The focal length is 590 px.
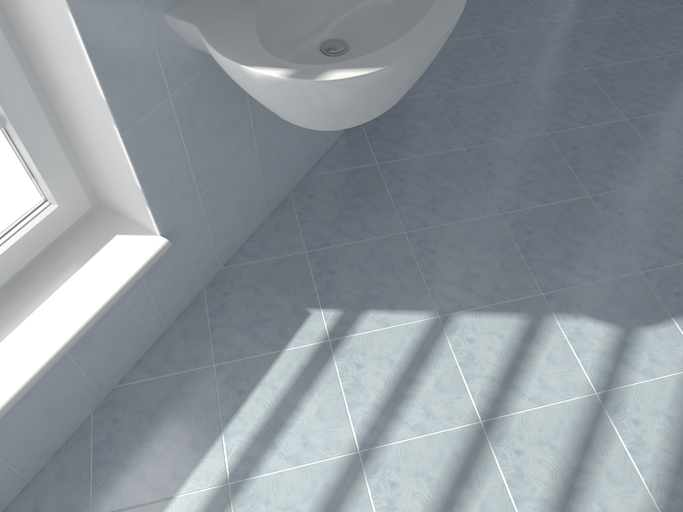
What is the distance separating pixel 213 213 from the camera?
169cm

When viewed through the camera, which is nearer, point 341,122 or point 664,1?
point 341,122

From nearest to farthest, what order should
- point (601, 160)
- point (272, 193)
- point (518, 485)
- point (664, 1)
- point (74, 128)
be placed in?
1. point (74, 128)
2. point (518, 485)
3. point (272, 193)
4. point (601, 160)
5. point (664, 1)

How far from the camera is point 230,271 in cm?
186

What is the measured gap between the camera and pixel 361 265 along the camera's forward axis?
1872 mm

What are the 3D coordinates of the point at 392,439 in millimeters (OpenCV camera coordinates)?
(132, 476, 1531)

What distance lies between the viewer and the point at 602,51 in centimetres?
255

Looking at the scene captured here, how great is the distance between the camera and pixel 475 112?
2314 mm

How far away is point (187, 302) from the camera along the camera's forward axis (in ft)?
5.82

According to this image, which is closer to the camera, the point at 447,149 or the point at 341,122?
the point at 341,122

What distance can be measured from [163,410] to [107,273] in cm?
41

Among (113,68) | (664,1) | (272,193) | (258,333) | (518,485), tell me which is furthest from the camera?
(664,1)

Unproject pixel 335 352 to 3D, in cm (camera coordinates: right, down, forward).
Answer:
(-2, 27, 169)

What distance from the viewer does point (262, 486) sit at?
57.6 inches

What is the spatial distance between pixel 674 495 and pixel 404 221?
1.07 meters

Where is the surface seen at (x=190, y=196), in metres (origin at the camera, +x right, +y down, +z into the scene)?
(-0.40, -0.16, 1.56)

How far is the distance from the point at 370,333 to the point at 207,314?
491 millimetres

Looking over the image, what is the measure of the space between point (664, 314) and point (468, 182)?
747mm

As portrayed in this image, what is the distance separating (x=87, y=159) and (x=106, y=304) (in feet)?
1.16

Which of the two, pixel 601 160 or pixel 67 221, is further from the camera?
pixel 601 160

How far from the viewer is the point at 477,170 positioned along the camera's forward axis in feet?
6.96

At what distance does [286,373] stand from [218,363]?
0.20 m

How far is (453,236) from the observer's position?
76.4 inches
